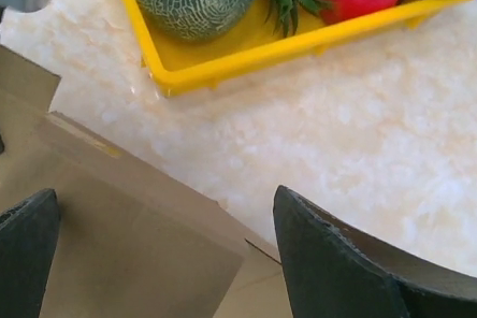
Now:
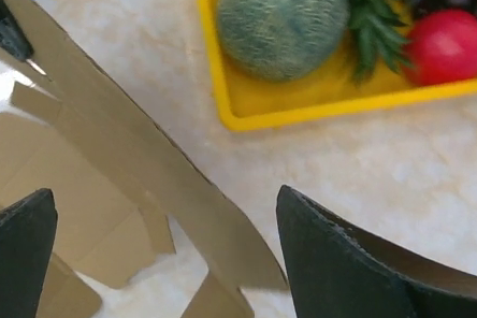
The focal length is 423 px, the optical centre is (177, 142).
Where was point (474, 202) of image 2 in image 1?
[420, 131]
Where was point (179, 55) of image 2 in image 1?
[103, 35]
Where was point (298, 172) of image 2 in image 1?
[245, 130]
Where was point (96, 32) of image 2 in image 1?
[11, 25]
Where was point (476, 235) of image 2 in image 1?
[430, 162]
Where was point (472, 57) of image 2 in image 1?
out of view
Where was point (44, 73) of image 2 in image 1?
moved
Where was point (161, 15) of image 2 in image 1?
[78, 0]
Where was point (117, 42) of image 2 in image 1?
[36, 31]
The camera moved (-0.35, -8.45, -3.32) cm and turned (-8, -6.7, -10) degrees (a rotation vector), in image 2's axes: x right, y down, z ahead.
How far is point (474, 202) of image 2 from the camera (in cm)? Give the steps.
In image 1: (420, 131)
Lens distortion: too large to triangulate
Depth by eye ≈ 43.9 cm
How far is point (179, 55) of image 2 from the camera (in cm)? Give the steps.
In image 1: (103, 35)
Lens distortion: small
Without the rotation = (103, 35) rotated by (8, 6.7, 10) degrees = (176, -36)
Parallax in y = -36 - 55 = -91 px
Pixels from centre = -36 - 142 = -178 px
Depth = (focal length × move down - pixels from centre × move ahead) / parallax = (423 × (-8.45) - (-178) × (-3.32)) / (-91) = (-3574.35 - 590.96) / (-91) = -4165.31 / (-91) = 45.8 cm
